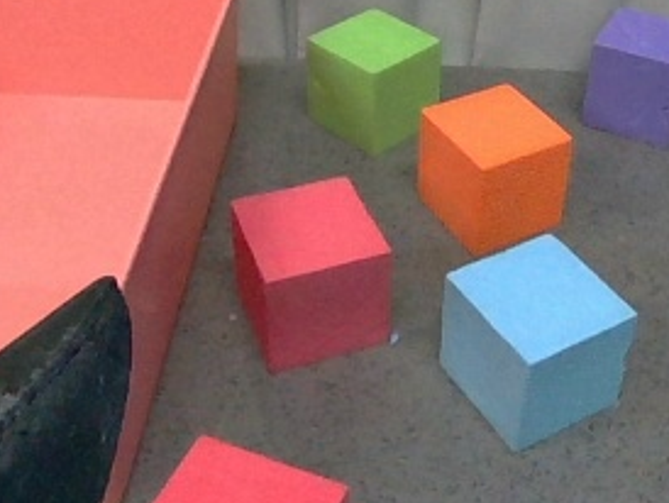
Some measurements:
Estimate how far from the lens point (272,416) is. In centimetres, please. 45.4
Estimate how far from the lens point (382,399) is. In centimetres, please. 46.1
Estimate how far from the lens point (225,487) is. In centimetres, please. 35.2
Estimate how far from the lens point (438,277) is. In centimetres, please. 52.5
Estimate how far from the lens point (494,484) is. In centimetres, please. 42.4
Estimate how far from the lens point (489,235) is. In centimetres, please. 53.1
